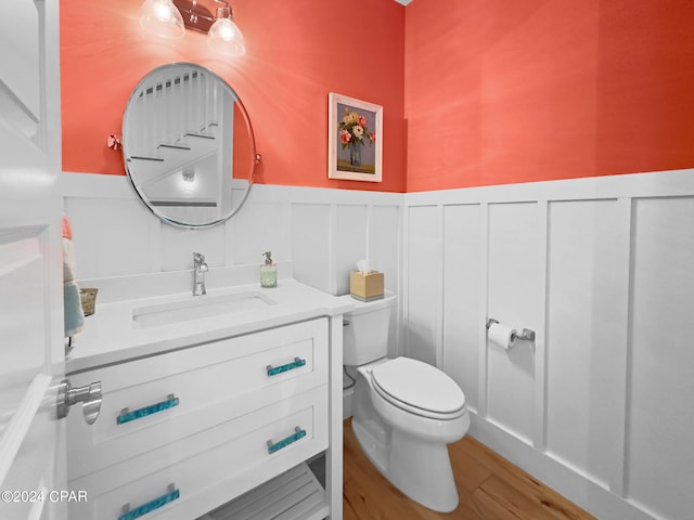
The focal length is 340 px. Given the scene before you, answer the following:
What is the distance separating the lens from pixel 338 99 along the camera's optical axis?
1.89 m

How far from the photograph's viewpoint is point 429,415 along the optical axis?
1.33 metres

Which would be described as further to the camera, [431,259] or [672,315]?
[431,259]

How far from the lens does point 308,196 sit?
181cm

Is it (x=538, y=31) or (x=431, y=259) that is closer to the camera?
(x=538, y=31)

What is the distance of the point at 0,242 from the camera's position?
1.09 feet

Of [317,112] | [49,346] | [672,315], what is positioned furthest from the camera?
[317,112]

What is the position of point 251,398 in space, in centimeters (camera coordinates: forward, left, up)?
(108, 31, -45)

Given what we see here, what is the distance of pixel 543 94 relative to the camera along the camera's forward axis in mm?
1514

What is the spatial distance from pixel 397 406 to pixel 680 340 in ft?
3.40

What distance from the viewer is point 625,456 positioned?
51.4 inches

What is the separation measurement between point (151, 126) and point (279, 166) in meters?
0.58

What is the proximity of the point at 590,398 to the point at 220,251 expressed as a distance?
1.72 meters

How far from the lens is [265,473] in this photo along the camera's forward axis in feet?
3.74

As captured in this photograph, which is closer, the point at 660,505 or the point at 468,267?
the point at 660,505

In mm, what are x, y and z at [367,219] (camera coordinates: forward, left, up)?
(2070, -123, 250)

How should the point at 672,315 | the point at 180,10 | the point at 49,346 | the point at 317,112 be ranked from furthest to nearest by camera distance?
the point at 317,112 > the point at 180,10 > the point at 672,315 > the point at 49,346

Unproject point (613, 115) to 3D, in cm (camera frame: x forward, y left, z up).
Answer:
(131, -104, 56)

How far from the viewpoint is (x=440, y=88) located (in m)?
1.97

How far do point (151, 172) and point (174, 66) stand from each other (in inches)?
18.0

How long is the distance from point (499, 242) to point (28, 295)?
5.70ft

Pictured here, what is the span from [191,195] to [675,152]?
6.06ft

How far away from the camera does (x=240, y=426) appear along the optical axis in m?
1.07
